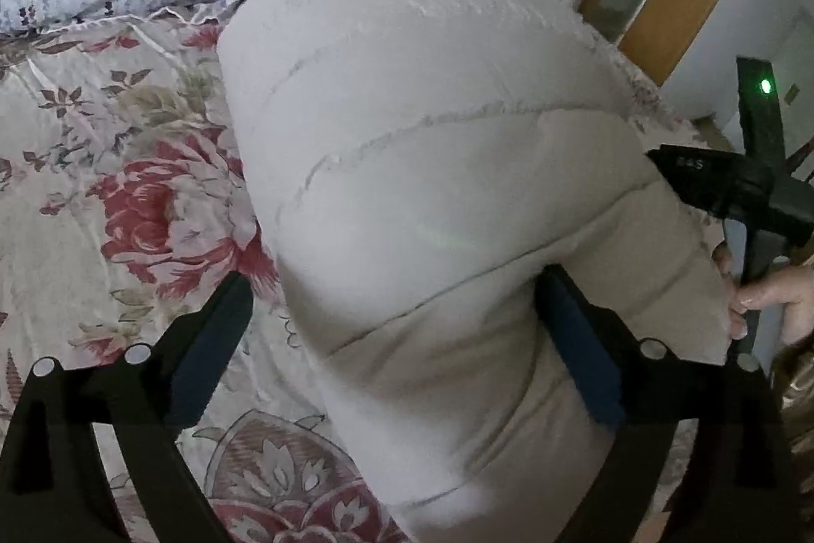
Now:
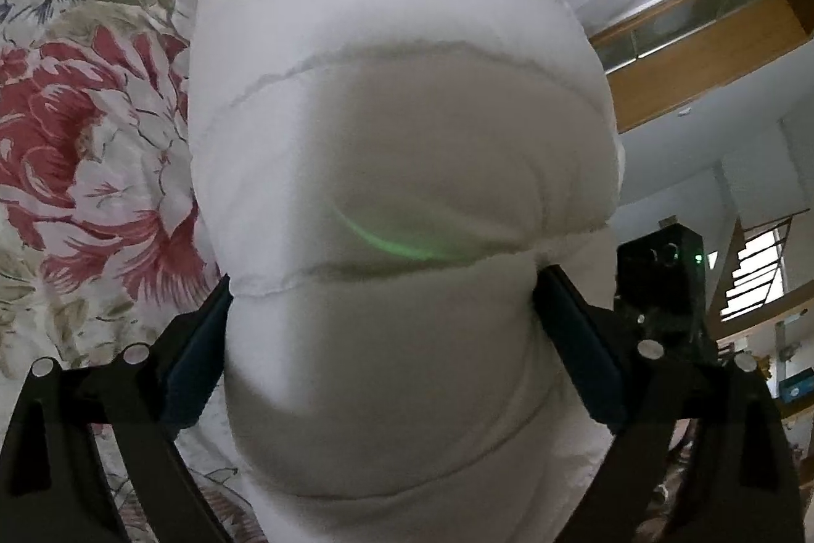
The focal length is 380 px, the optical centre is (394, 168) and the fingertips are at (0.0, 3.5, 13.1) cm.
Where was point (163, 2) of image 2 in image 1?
[196, 109]
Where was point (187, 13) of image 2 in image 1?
[216, 109]
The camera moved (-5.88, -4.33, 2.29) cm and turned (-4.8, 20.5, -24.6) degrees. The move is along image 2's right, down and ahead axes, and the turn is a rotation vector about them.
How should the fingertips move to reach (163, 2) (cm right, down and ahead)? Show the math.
Match in image 1: (196, 109)
Lens distortion: too large to triangulate
Depth by eye ≈ 13.8 cm
Right of the camera ≈ -10.6 cm
Down from the camera ≈ -7.6 cm
Offset = (right, down, depth) - fingertips = (-10.6, -7.6, 13.8) - (0.0, 3.5, 13.1) = (-10.6, -11.1, 0.7) cm
Between the fingers? no
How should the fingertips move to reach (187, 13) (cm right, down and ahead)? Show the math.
Match in image 1: (216, 109)
Lens distortion: too large to triangulate
Depth by eye ≈ 14.8 cm
Right of the camera ≈ -9.7 cm
Down from the camera ≈ -7.2 cm
Offset = (right, down, depth) - fingertips = (-9.7, -7.2, 14.8) - (0.0, 3.5, 13.1) = (-9.7, -10.7, 1.7) cm
Between the fingers? no
